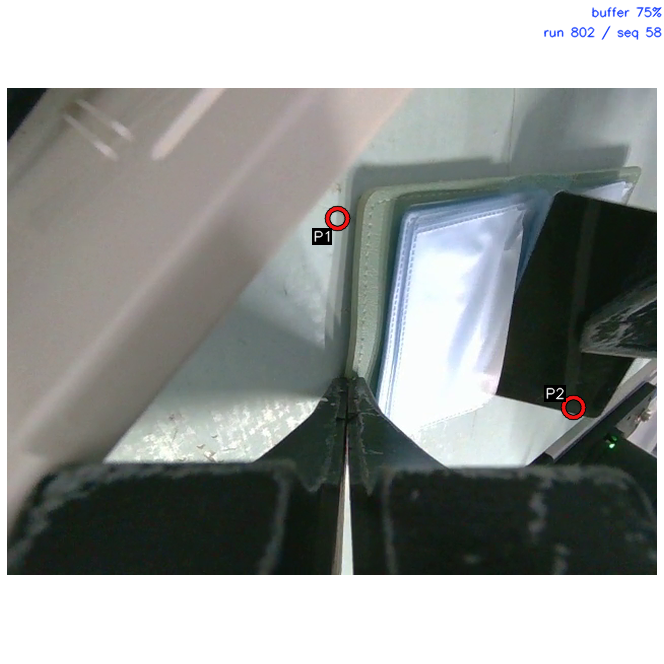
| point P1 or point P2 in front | point P1 |
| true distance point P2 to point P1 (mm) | 130 |
